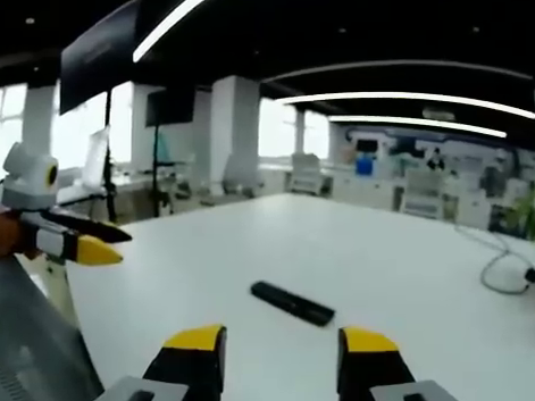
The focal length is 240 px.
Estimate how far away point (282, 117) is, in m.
4.794
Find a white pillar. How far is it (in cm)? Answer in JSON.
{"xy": [235, 94], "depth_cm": 375.4}
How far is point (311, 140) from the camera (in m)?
4.911
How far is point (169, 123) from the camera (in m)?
1.731
